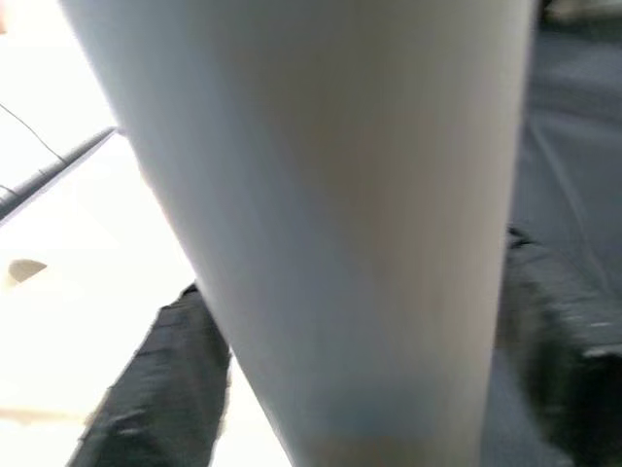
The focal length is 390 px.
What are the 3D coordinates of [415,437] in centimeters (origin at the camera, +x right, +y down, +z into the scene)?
(1.7, 3.5, 6.5)

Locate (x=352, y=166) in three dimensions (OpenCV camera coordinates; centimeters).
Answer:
(0.5, -0.7, 4.6)

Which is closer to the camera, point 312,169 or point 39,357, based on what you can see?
point 312,169

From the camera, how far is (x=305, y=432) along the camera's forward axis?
6.9cm

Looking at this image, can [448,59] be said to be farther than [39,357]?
No

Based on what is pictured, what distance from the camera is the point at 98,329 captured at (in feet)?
0.69

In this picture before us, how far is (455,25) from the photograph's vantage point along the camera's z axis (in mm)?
41

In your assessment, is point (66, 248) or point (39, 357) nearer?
point (39, 357)

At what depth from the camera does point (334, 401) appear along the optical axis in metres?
0.06

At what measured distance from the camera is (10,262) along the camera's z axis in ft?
0.88

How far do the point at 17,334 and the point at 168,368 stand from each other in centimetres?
20.9

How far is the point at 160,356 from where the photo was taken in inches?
2.50

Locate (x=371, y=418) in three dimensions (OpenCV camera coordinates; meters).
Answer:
(0.009, 0.030, 0.062)

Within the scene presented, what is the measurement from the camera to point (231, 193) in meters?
0.05

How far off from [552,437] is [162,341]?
6.4 cm

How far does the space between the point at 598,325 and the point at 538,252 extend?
1.8cm

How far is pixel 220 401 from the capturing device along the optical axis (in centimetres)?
7.4

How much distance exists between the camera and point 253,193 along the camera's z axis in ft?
0.16

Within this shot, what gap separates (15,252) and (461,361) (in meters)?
0.32

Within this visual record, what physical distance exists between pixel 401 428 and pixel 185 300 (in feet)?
0.15

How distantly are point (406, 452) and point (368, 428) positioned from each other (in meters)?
0.01

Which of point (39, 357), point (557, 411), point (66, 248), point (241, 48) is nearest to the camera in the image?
point (241, 48)

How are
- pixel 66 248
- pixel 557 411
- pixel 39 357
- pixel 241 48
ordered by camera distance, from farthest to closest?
pixel 66 248 → pixel 39 357 → pixel 557 411 → pixel 241 48
